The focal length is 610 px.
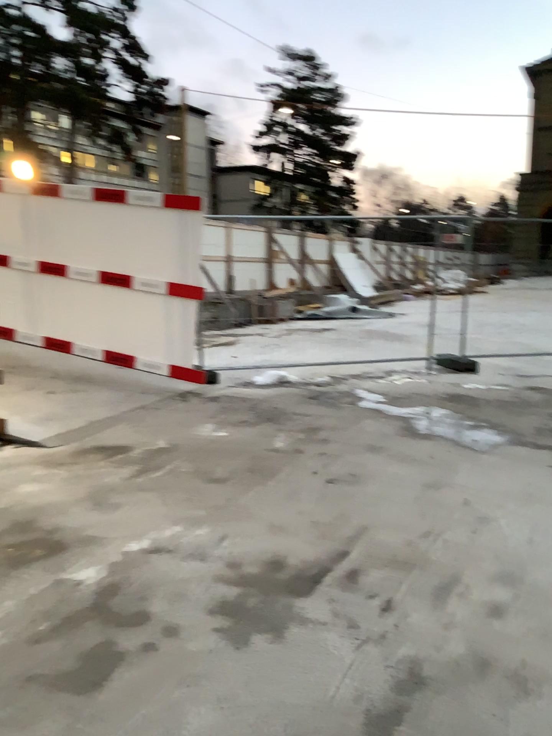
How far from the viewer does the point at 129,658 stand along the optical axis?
2.25 meters

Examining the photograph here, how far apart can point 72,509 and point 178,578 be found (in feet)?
3.46

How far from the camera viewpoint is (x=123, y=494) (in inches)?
149

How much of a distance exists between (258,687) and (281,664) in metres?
0.15

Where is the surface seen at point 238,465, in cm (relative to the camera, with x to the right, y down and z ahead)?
(-25, 74, 429)

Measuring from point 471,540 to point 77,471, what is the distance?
101 inches

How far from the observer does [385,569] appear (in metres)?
2.92

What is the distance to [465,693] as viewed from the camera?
2104 millimetres

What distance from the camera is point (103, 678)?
214 centimetres

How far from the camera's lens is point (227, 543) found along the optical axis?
3.17 metres

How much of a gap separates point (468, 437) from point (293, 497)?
1.81 m

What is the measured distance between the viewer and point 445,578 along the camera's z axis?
284 centimetres

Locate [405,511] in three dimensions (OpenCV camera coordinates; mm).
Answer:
(759, 883, 3551)

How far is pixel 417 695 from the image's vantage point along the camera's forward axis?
2.09m

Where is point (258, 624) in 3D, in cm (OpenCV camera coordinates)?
(-7, 107, 248)

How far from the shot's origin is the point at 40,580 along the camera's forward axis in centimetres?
277
